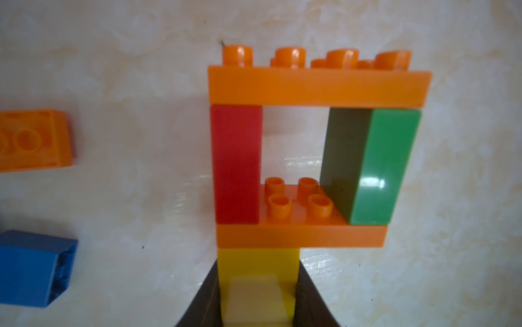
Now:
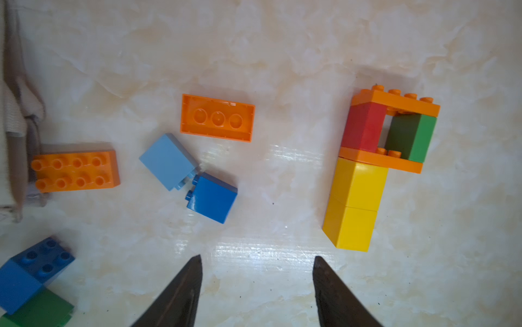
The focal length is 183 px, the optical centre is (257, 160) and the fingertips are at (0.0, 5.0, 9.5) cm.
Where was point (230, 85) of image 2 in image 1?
[24, 88]
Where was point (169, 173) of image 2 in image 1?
out of view
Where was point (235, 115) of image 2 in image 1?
[23, 131]
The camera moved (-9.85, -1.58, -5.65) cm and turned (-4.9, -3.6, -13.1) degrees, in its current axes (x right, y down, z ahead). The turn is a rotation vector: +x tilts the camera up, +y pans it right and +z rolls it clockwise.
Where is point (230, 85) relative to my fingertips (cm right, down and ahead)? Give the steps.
In image 1: (24, 88)
Lens distortion: small
Without the rotation = (24, 88) rotated by (4.9, 3.6, 13.1) degrees = (65, 26)
Shift in x = 65 - 230 = -165 px
Pixels from centre = 65 - 257 = -192 px
Depth = (focal length × move right - pixels from centre × move ahead) / shift = (183 × (-9.85) - (-192) × (-5.65)) / (-165) = (-1802.55 - 1084.8) / (-165) = -2887.35 / (-165) = 17.5 cm
Right of the camera ≈ -2.6 cm
Down from the camera ≈ -6.7 cm
Offset = (right, down, depth) - fingertips = (-2.6, -6.7, 17.5) - (0.0, 5.0, 9.5) = (-2.6, -11.7, 8.0) cm
If I closed now, would that point be between the fingertips? no
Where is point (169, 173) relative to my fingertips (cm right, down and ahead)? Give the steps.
In image 1: out of view, so can't triangulate
Depth ≈ 16.5 cm
Right of the camera = (x - centre x) × depth / focal length = (169 - 257) × 16.5 / 183 = -7.9 cm
Down from the camera = (y - centre y) × depth / focal length = (173 - 160) × 16.5 / 183 = 1.2 cm
Offset = (right, down, depth) - fingertips = (-7.9, 1.2, 16.5) - (0.0, 5.0, 9.5) = (-7.9, -3.8, 7.0) cm
If I closed now, would that point be between the fingertips? no
